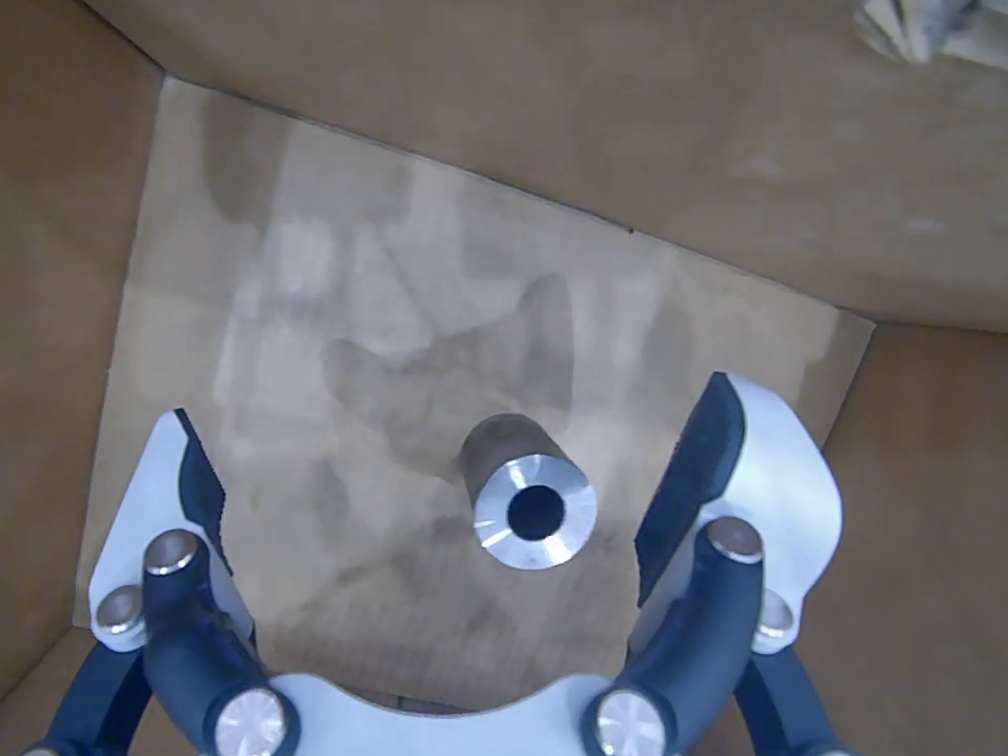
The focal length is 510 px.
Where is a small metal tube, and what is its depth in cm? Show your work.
Location: (532, 512)
Edges: (477, 535), (564, 455)
Size in the image = √((564 - 477)² + (535 - 455)²) = 118 px
Actual size ≈ 3.6 cm
Depth = focal length × actual size / size in the image = 510 × 3.6 / 118 = 15.6 cm
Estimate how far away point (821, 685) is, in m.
0.187
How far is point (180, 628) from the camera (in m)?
0.071
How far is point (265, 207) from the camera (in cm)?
18.2
